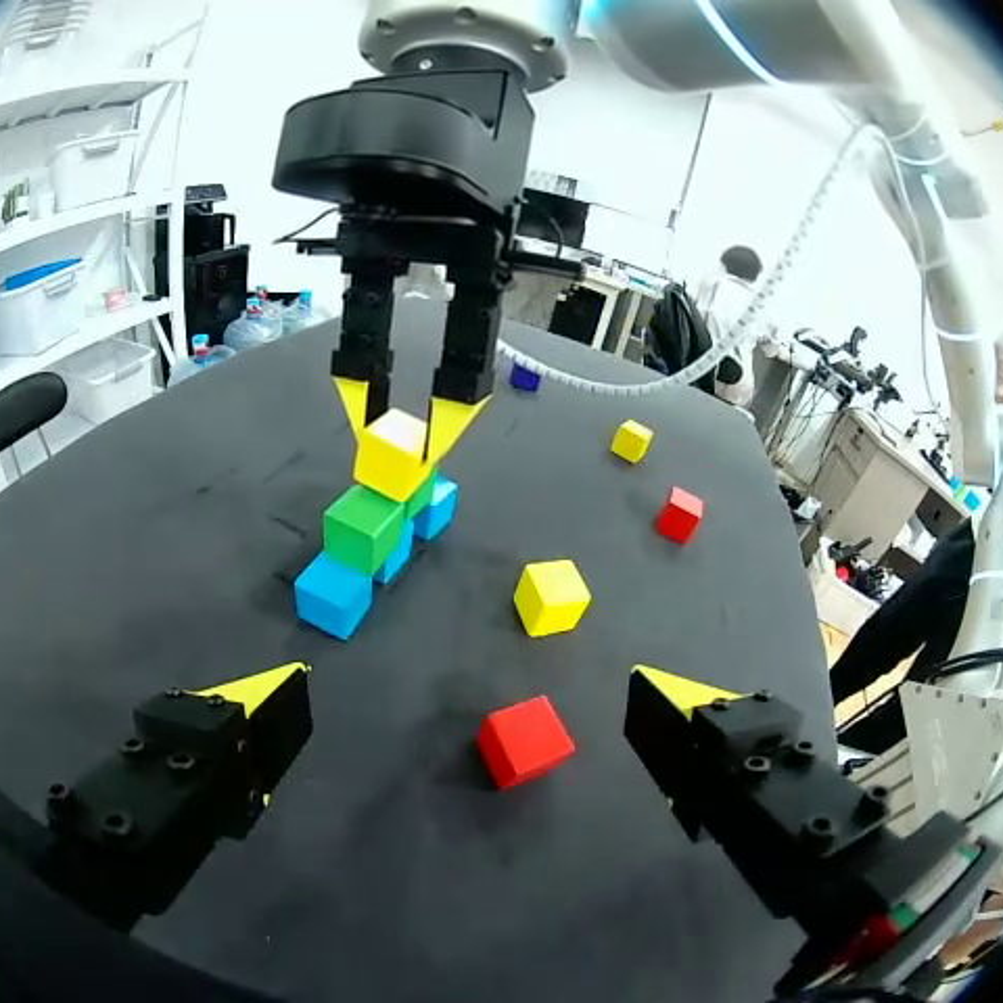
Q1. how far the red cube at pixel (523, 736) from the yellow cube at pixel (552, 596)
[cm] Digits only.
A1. 8.4

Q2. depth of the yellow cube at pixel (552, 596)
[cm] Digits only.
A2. 23.2

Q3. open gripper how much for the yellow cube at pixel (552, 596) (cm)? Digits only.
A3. 4.2

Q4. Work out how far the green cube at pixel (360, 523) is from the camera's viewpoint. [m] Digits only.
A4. 0.207

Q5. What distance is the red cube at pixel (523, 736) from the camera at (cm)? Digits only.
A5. 16.8

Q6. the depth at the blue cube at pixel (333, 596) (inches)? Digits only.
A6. 8.1

